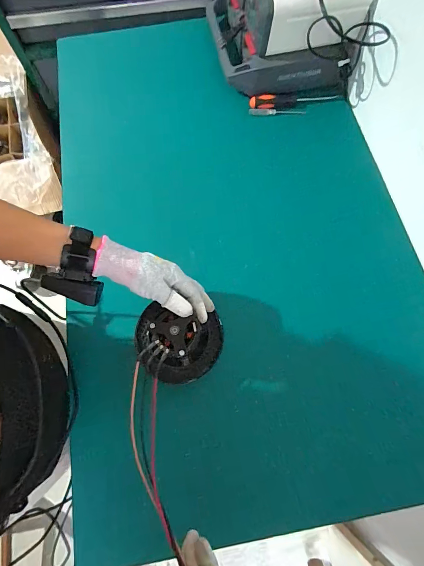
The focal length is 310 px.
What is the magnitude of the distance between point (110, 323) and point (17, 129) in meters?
0.958

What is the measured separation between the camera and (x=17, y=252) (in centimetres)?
31.9

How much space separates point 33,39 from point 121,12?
24.0 centimetres

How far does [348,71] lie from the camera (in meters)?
0.565

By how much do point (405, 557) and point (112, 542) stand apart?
2.653 feet

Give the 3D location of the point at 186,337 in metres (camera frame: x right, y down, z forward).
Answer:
(-0.033, 0.070, 0.404)

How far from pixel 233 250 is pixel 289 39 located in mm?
452

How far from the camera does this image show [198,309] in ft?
1.315

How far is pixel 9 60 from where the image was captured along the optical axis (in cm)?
98.4

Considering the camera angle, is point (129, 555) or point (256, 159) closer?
point (129, 555)

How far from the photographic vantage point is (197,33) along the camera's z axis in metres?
0.617

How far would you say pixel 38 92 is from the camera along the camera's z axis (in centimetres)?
84.2

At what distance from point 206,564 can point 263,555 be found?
3.348ft

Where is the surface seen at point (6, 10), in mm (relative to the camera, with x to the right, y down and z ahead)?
(-479, -636, 656)

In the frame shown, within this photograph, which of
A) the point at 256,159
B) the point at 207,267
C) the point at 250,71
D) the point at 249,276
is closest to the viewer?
the point at 250,71

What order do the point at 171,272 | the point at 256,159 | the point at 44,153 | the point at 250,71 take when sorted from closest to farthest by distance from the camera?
the point at 171,272, the point at 250,71, the point at 256,159, the point at 44,153

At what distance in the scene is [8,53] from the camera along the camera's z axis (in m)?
0.965

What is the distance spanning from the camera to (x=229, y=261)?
0.804m

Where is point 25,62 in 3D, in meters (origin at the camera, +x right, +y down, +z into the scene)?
(-0.503, -0.595, 0.769)

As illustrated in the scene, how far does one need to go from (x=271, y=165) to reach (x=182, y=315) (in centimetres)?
46.0

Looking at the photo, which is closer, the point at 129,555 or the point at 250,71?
the point at 129,555

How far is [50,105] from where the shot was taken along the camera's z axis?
0.871 m

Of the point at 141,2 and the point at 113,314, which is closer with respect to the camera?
the point at 113,314
